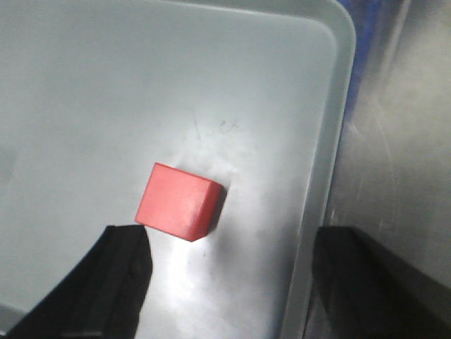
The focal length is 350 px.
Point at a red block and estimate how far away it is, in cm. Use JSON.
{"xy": [179, 200], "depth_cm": 19.2}
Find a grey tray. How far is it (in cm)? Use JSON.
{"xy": [223, 91], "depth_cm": 24.1}
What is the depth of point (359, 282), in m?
0.086
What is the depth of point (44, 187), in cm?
25.2
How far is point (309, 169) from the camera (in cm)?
22.0
